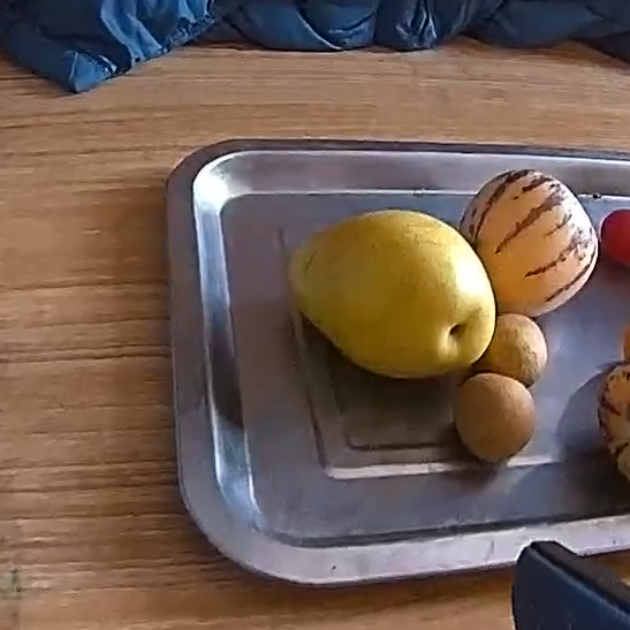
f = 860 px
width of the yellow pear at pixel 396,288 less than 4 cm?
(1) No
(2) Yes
(1) No
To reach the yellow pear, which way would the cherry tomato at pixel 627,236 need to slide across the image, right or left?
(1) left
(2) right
(1) left
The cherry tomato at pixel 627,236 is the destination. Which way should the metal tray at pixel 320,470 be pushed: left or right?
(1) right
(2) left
(1) right
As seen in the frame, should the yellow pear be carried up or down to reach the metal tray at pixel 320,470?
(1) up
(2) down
(2) down
